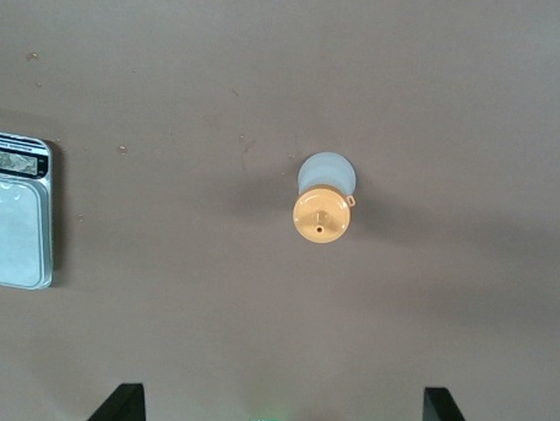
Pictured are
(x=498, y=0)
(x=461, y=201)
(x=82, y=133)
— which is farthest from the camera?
(x=82, y=133)

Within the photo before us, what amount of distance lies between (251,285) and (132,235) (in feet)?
0.56

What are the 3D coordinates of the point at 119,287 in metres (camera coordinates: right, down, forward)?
(-0.220, 0.107, 0.670)

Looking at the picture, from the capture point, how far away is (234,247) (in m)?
0.63

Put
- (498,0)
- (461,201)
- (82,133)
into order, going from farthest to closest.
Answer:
(82,133)
(461,201)
(498,0)

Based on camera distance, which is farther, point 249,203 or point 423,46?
point 249,203

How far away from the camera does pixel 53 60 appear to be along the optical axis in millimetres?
594

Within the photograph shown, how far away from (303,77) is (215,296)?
0.31 m

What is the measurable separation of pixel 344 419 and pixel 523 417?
0.852ft

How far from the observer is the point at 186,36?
22.22 inches

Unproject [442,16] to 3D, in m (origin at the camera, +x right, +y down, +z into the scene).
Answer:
(0.182, -0.216, 0.520)

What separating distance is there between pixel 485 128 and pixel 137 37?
423mm

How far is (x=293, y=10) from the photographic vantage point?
1.773 ft

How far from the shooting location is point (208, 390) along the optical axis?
70.1cm

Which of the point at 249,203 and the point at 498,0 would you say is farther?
the point at 249,203

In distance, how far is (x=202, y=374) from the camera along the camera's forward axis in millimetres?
694

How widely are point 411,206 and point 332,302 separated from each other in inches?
6.57

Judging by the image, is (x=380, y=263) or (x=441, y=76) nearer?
(x=441, y=76)

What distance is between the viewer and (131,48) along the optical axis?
57.7cm

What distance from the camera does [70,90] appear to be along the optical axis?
1.973 ft

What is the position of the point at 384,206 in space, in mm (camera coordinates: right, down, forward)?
(131, -4, 589)

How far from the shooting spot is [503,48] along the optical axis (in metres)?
0.52

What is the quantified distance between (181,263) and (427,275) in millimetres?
326
